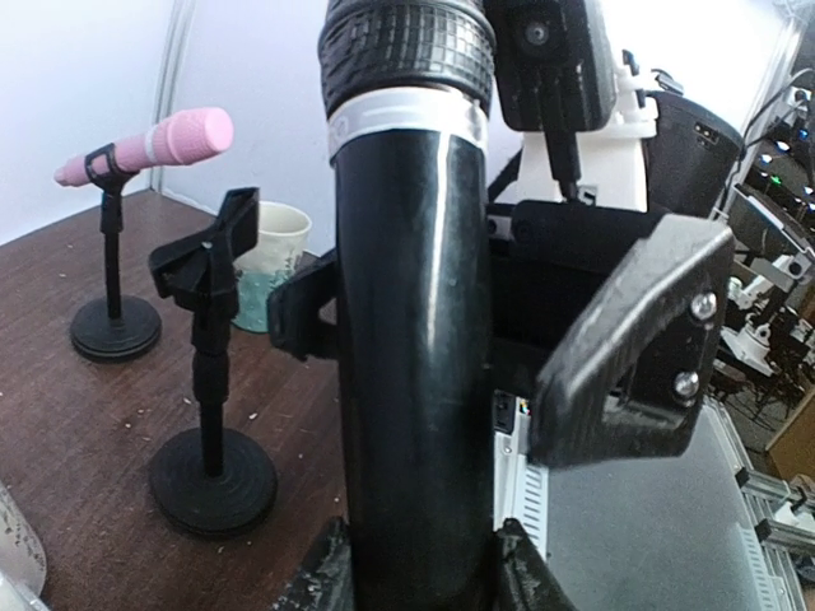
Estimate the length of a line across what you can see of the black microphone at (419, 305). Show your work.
Actual size: about 3.0 cm
Edge pixels: (338, 305), (490, 305)
Apparent size = 490 - 338 = 152 px
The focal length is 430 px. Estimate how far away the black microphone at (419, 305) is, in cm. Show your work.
Distance from the camera = focal length * actual size / apparent size = 430 * 3.0 / 152 = 8.5 cm
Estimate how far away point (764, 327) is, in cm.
96.7
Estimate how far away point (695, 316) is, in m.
0.095
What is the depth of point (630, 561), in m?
0.366
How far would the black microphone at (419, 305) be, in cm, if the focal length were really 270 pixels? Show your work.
Distance from the camera = focal length * actual size / apparent size = 270 * 3.0 / 152 = 5.3 cm
